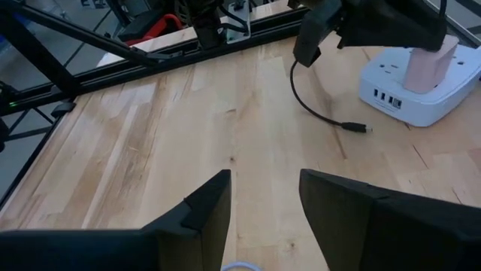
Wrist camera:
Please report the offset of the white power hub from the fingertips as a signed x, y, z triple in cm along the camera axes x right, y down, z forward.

(18.4, -5.0, 15.9)

